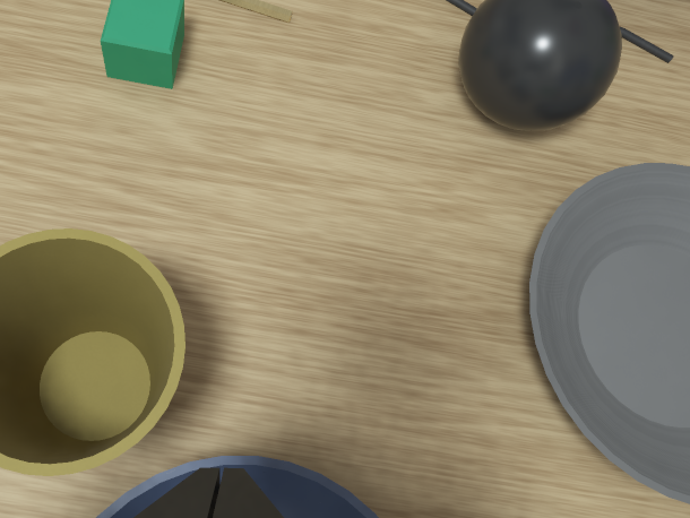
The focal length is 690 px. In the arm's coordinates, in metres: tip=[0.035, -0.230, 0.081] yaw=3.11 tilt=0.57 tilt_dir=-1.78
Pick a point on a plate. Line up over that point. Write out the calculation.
Plate: at (654, 326)
Where the gripper would land: (208, 484)
Error right in the picture ≈ 0.192 m
Error up in the picture ≈ 0.068 m
Picture right, in the arm's axes = (cos(yaw), sin(yaw)) = (cos(3.11), sin(3.11)) = (-1.000, 0.032)
Picture up, in the arm's axes = (-sin(yaw), cos(yaw)) = (-0.032, -1.000)
Move = error right × picture right + error up × picture up = 0.192 × (-1.000, 0.032) + 0.068 × (-0.032, -1.000) = (-0.194, -0.062) m
Goal = tip + move = (0.035, -0.230) + (-0.194, -0.062) = (-0.159, -0.292) m
Length of the move = √((-0.194)² + (-0.062)²) = 0.204 m
Lined up before moving (within 0.02 m)? 0.204 ≥ 0.02, so no
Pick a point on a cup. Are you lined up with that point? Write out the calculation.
Cup: at (57, 352)
Where the gripper would land: (208, 484)
Error right in the picture ≈ -0.060 m
Error up in the picture ≈ 0.047 m
Picture right, in the arm's axes = (cos(yaw), sin(yaw)) = (cos(3.11), sin(3.11)) = (-1.000, 0.032)
Picture up, in the arm's axes = (-sin(yaw), cos(yaw)) = (-0.032, -1.000)
Move = error right × picture right + error up × picture up = -0.060 × (-1.000, 0.032) + 0.047 × (-0.032, -1.000) = (0.058, -0.049) m
Goal = tip + move = (0.035, -0.230) + (0.058, -0.049) = (0.093, -0.279) m
Length of the move = √(0.058² + (-0.049)²) = 0.076 m
Lined up (within 0.02 m)? 0.076 ≥ 0.02, so no
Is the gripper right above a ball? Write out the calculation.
Ball: at (540, 52)
Where the gripper would land: (208, 484)
Error right in the picture ≈ 0.122 m
Error up in the picture ≈ 0.164 m
Picture right, in the arm's axes = (cos(yaw), sin(yaw)) = (cos(3.11), sin(3.11)) = (-1.000, 0.032)
Picture up, in the arm's axes = (-sin(yaw), cos(yaw)) = (-0.032, -1.000)
Move = error right × picture right + error up × picture up = 0.122 × (-1.000, 0.032) + 0.164 × (-0.032, -1.000) = (-0.127, -0.160) m
Goal = tip + move = (0.035, -0.230) + (-0.127, -0.160) = (-0.092, -0.390) m
Length of the move = √((-0.127)² + (-0.160)²) = 0.204 m
Lined up (within 0.02 m)? 0.204 ≥ 0.02, so no
